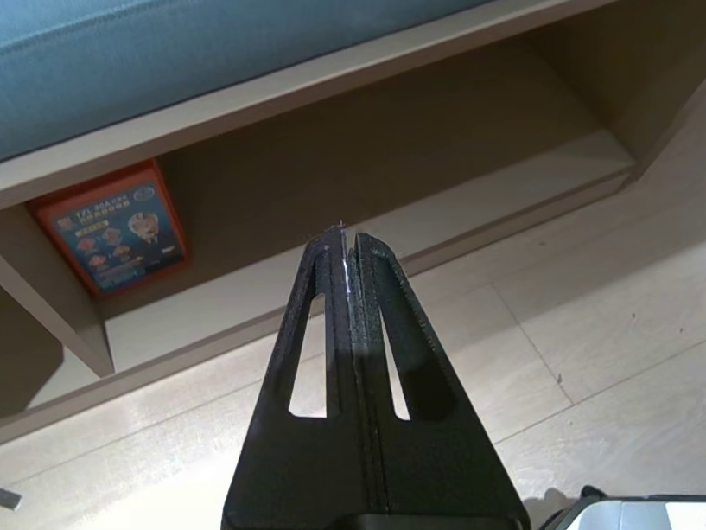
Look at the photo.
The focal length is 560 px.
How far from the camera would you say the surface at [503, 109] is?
Its depth is about 88.0 cm.
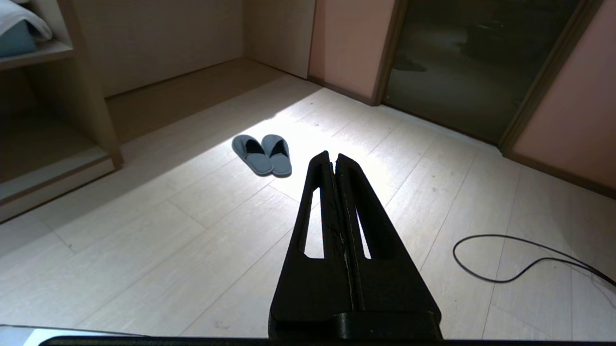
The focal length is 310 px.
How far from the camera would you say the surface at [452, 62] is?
Its depth is about 147.7 cm.
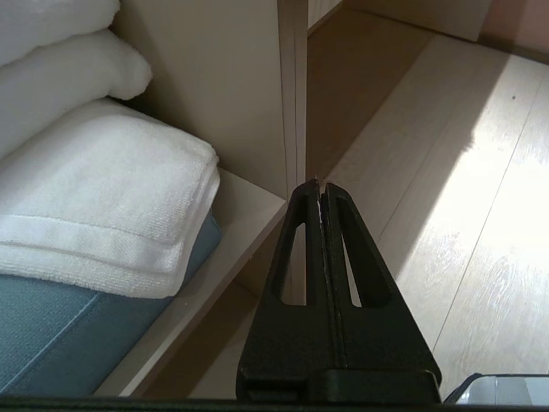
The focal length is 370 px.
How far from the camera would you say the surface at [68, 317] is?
Its depth is about 25.0 cm.
